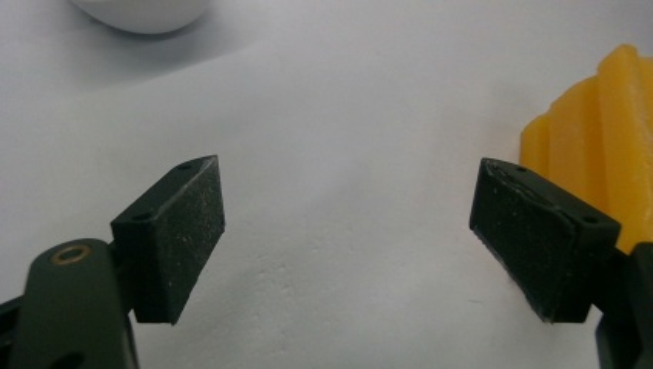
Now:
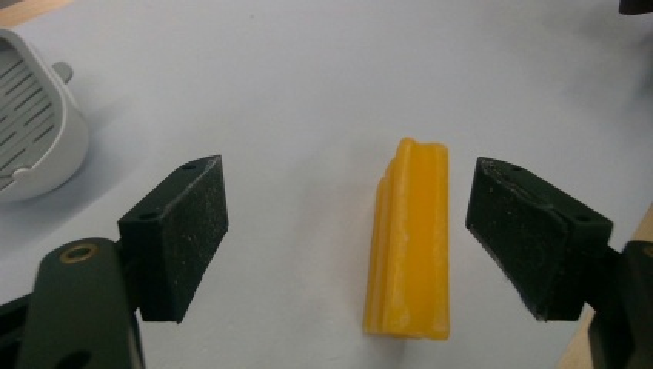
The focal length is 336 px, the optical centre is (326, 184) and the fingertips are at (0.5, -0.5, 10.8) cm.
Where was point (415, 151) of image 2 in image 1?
[638, 62]
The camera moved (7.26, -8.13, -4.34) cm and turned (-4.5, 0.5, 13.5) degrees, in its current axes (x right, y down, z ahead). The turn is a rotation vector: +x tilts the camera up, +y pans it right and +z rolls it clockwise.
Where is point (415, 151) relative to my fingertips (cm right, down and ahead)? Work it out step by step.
Same point in image 1: (638, 62)
Lens distortion: small
With the camera's turn undone = (638, 62) rotated by (4.5, -0.5, -13.5) degrees = (604, -40)
Shift in y = -40 - 151 = -191 px
Pixels from centre = -40 - 184 = -224 px
Depth = (focal length * move down - pixels from centre * move ahead) / shift = (336 * (-8.13) - (-224) * (-4.34)) / (-191) = (-2731.68 - 972.16) / (-191) = -3703.84 / (-191) = 19.4 cm
Right of the camera = (x - centre x) * depth / focal length = (415 - 326) * 19.4 / 336 = 5.1 cm
Down from the camera = (y - centre y) * depth / focal length = (151 - 184) * 19.4 / 336 = -1.9 cm
From the fingertips = (right, down, depth) - fingertips = (5.1, -1.9, 19.4) - (0.5, -0.5, 10.8) = (4.6, -1.4, 8.6) cm
Between the fingers? no
